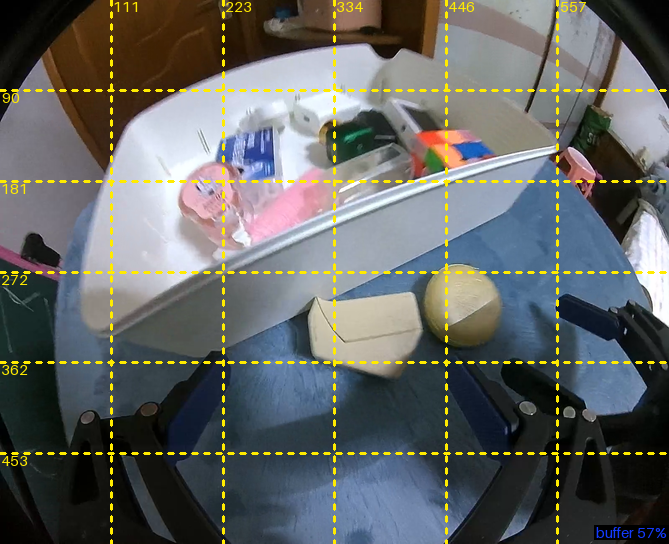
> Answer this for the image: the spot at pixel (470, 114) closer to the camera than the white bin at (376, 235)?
no
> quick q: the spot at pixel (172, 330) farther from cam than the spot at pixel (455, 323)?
no
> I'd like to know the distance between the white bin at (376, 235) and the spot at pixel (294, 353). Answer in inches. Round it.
Looks like 3 inches.
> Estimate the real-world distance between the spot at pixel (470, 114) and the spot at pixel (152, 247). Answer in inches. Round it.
Somewhere around 12 inches.
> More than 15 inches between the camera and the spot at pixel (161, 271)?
no
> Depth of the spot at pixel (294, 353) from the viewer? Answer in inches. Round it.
I'd estimate 6 inches.
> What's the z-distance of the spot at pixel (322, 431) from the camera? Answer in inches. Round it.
Depth: 5 inches.
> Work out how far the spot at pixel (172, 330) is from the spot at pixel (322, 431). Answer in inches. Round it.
About 4 inches.
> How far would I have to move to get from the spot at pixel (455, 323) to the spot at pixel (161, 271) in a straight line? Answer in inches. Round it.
Best guess: 8 inches.
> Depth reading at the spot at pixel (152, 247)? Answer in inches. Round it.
6 inches.
